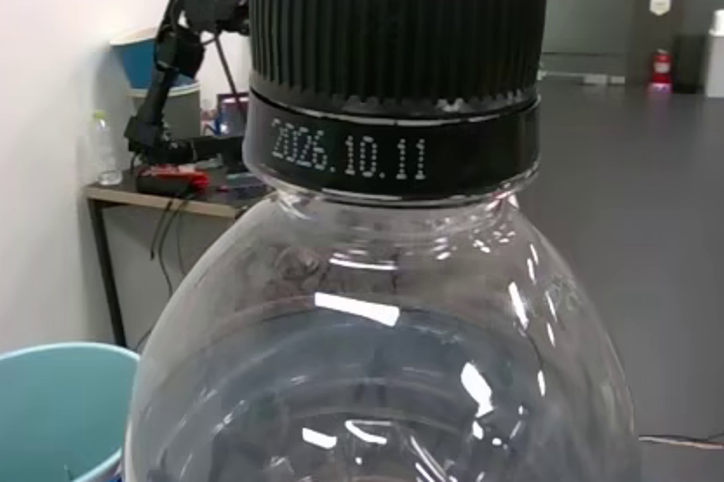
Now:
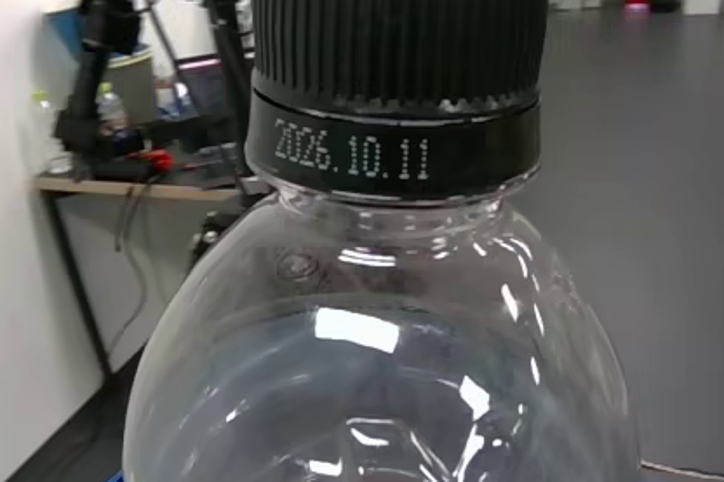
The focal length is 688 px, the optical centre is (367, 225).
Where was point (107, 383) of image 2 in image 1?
hidden
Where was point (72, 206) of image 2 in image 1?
[114, 216]
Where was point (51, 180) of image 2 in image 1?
[101, 190]
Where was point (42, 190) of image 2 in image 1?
[91, 199]
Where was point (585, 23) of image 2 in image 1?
[610, 98]
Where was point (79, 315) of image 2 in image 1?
[109, 317]
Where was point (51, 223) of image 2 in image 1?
[95, 230]
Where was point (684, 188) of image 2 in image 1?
[687, 256]
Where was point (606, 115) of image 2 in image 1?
[620, 184]
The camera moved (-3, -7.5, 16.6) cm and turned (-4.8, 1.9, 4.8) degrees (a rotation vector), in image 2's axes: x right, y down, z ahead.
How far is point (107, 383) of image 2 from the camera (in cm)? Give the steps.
Match in image 1: hidden, so can't triangulate
Depth by eye ≈ 194.7 cm
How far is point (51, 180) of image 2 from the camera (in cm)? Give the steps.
Match in image 1: (101, 190)
Lens distortion: small
With the camera's turn undone = (101, 190) rotated by (4.8, -1.9, -4.8) degrees = (68, 155)
Shift in y = 155 - 180 = -25 px
Pixels from centre = 155 - 225 = -70 px
Depth = (focal length × move down - pixels from centre × move ahead) / shift = (688 × (-7.5) - (-70) × 16.6) / (-25) = (-5160 - (-1162)) / (-25) = -3998 / (-25) = 159.9 cm
